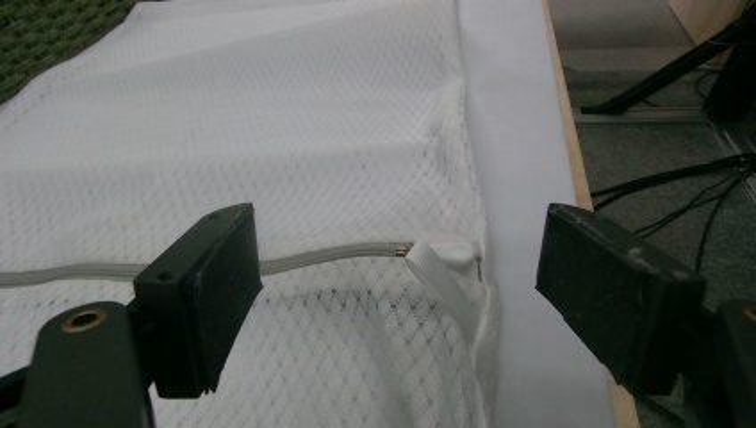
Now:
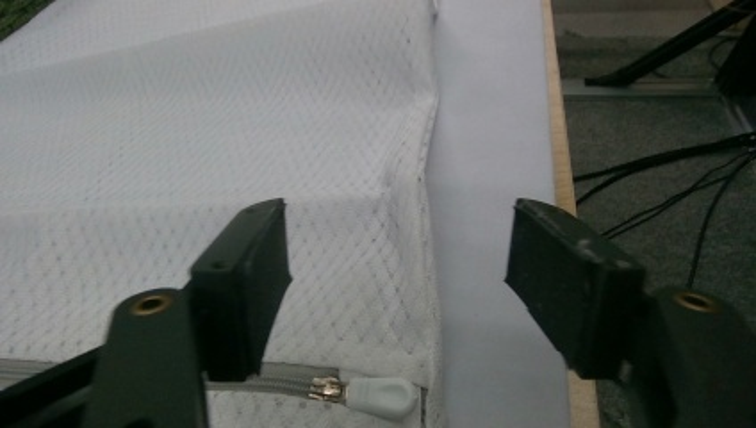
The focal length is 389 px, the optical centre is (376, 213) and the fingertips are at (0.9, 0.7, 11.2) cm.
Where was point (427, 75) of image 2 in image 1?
[456, 63]
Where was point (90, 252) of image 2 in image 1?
[192, 190]
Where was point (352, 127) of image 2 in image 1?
[397, 103]
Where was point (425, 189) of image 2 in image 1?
[467, 133]
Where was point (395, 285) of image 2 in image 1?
[448, 198]
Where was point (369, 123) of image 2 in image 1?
[411, 100]
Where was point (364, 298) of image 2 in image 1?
[423, 207]
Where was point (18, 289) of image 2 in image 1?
[139, 216]
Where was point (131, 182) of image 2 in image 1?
[213, 148]
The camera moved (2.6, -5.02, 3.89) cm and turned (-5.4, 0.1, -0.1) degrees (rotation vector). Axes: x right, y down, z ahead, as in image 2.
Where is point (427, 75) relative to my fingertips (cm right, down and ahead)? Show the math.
In image 1: (456, 63)
Lens distortion: small
Without the rotation = (456, 63) rotated by (5.4, -0.1, 0.1) degrees = (459, 19)
Shift in y = 19 - 75 = -56 px
Pixels from centre = 19 - 213 = -194 px
Depth = (focal length * move down - pixels from centre * move ahead) / shift = (389 * (-5.02) - (-194) * 3.89) / (-56) = (-1952.78 - (-754.66)) / (-56) = -1198.12 / (-56) = 21.4 cm
Right of the camera = (x - centre x) * depth / focal length = (427 - 376) * 21.4 / 389 = 2.8 cm
Down from the camera = (y - centre y) * depth / focal length = (75 - 213) * 21.4 / 389 = -7.6 cm
From the fingertips = (right, down, depth) - fingertips = (2.8, -7.6, 21.4) - (0.9, 0.7, 11.2) = (1.9, -8.3, 10.2) cm
Between the fingers? no
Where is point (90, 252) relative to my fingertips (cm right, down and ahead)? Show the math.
In image 1: (192, 190)
Lens distortion: small
Without the rotation = (192, 190) rotated by (5.4, -0.1, 0.1) degrees = (189, 153)
Shift in x = 189 - 90 = 99 px
Pixels from centre = 189 - 376 = -187 px
Depth = (focal length * move right - pixels from centre * move ahead) / shift = (389 * 2.6 - (-187) * 3.89) / 99 = (1011.4 - (-727.43)) / 99 = 1738.83 / 99 = 17.6 cm
Right of the camera: about -13.1 cm
Down from the camera: about 1.8 cm
From the fingertips = (right, down, depth) - fingertips = (-13.1, 1.8, 17.6) - (0.9, 0.7, 11.2) = (-14.0, 1.1, 6.4) cm
Between the fingers? no
